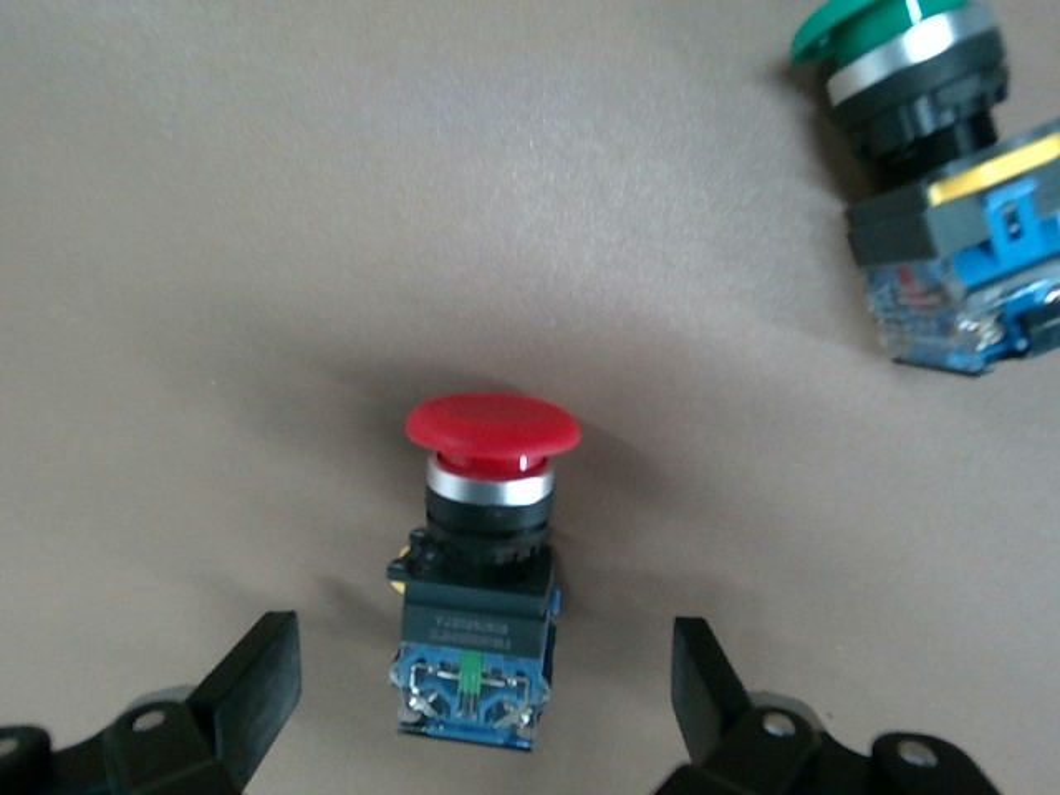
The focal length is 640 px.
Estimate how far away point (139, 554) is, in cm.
17.8
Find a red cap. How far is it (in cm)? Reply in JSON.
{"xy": [487, 434], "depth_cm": 13.6}
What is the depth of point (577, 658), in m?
0.173
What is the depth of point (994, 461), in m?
0.156
